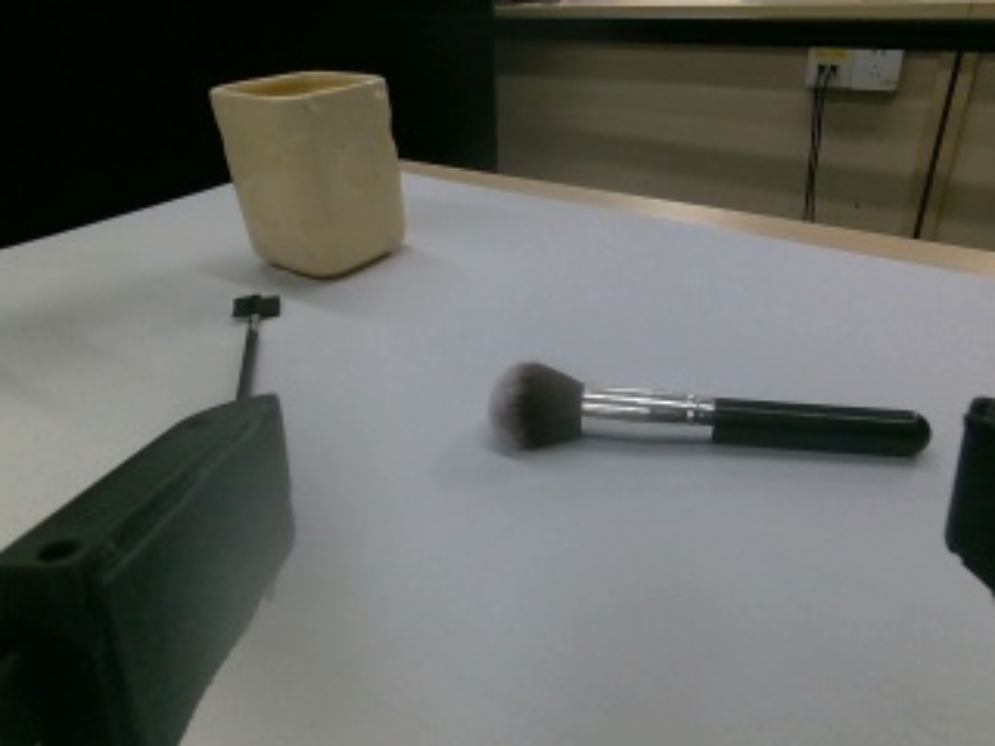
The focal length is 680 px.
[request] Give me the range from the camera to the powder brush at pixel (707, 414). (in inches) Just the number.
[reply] 10.1
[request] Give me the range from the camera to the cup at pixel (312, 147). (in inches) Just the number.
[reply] 14.7
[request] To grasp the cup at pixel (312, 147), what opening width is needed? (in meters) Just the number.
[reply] 0.100
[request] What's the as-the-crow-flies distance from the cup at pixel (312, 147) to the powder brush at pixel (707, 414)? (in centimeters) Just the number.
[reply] 26.6
